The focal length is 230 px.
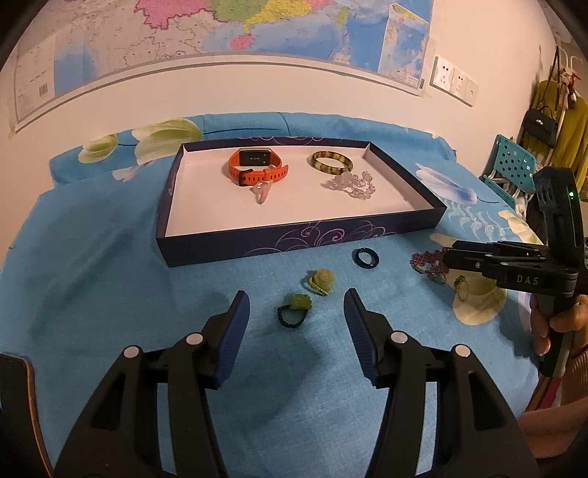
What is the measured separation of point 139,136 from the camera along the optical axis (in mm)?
279

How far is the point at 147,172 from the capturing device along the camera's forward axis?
0.246 m

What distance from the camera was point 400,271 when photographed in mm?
187

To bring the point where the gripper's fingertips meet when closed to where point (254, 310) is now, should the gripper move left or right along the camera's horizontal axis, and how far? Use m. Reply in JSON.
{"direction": "left", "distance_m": 0.028}

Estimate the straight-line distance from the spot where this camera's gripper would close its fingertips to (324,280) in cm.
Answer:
3.7

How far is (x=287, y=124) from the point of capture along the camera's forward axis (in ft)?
1.190

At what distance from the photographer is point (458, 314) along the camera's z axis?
0.512 ft

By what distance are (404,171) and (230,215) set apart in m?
0.242

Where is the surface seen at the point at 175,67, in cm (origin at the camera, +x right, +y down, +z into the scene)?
(-19.0, -26.9, 24.4)

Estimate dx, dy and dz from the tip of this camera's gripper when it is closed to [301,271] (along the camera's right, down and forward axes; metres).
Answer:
(0.005, -0.008, 0.044)

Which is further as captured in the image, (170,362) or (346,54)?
(346,54)

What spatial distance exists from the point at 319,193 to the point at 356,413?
21.9cm

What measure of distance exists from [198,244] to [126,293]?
2.82 inches

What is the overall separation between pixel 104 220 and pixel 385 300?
28.5 centimetres

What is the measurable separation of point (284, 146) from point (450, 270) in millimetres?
269

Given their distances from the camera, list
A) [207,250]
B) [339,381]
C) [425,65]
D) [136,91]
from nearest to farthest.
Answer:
[339,381] → [207,250] → [136,91] → [425,65]

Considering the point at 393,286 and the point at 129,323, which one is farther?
the point at 393,286

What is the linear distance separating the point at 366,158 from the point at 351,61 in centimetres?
20.5

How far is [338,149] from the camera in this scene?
0.336 meters

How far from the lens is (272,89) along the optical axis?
0.332 m

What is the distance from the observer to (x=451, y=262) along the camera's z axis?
18.0cm

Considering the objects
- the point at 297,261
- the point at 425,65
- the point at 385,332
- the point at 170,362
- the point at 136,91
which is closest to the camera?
the point at 170,362

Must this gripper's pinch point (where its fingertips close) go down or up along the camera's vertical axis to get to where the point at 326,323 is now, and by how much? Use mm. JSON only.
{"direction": "down", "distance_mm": 23}

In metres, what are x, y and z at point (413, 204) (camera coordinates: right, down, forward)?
(0.157, -0.043, 0.271)

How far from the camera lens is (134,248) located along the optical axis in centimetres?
16.3

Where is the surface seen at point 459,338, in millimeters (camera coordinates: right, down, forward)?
(137, 85, 139)

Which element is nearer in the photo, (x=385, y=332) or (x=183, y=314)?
(x=385, y=332)
